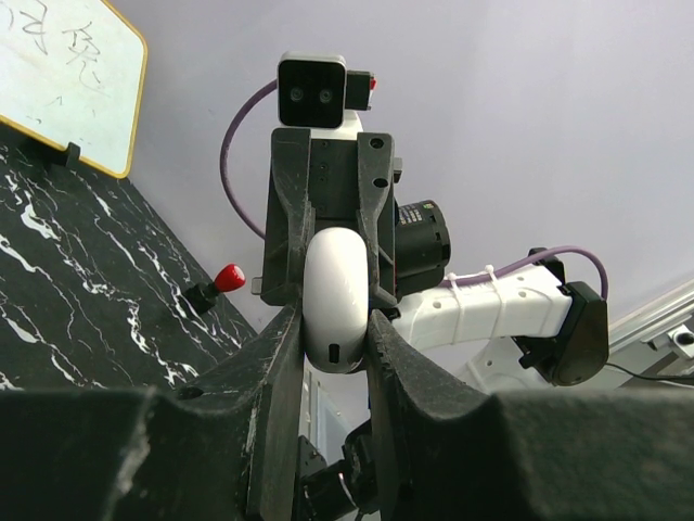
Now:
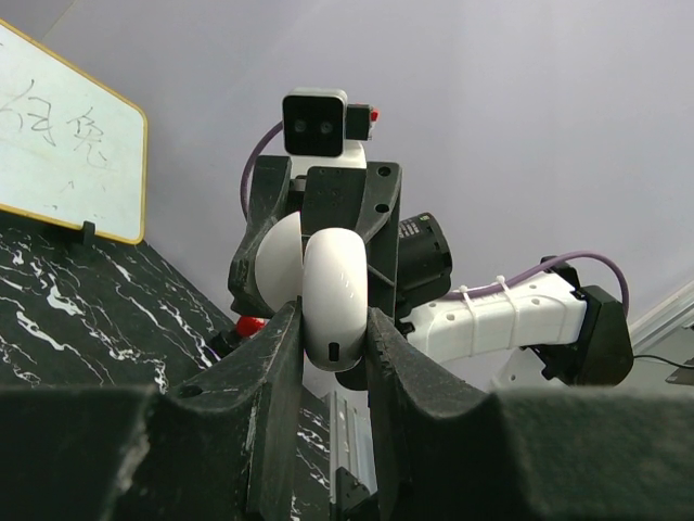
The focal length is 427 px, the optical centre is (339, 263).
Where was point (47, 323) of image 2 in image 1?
[19, 242]
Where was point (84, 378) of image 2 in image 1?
[53, 305]
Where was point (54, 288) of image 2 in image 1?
[29, 206]
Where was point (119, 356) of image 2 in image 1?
[93, 289]
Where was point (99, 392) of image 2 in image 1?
on the gripper
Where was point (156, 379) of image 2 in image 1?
[129, 320]
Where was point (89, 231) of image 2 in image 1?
[73, 154]
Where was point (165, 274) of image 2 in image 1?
[146, 216]
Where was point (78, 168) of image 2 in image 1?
[69, 85]
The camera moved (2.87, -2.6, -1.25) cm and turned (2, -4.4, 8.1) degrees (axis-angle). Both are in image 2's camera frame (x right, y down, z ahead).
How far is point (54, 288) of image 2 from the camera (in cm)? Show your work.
Same point in image 1: (29, 206)
Lens distortion: small
Corrected for the turn = (29, 206) rotated by (-2, 4.4, -8.1) degrees = (73, 263)
Shift in y = 263 - 288 = -25 px
Pixels from centre = 263 - 263 = 0 px
Depth = (focal length · move down - pixels from centre · move ahead) / shift = (427 · (-2.6) - 0 · (-1.25)) / (-25) = (-1110.2 - 0) / (-25) = -1110.2 / (-25) = 44.4 cm
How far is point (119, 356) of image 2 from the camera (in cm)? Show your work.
Same point in image 1: (93, 289)
Lens distortion: small
Corrected for the turn = (93, 289) rotated by (-2, 4.4, -8.1) degrees = (141, 334)
Shift in x = 141 - 119 = 22 px
Pixels from centre = 141 - 339 = -198 px
Depth = (focal length · move right - pixels from centre · move ahead) / shift = (427 · 2.87 - (-198) · (-1.25)) / 22 = (1225.49 - 247.5) / 22 = 977.99 / 22 = 44.5 cm
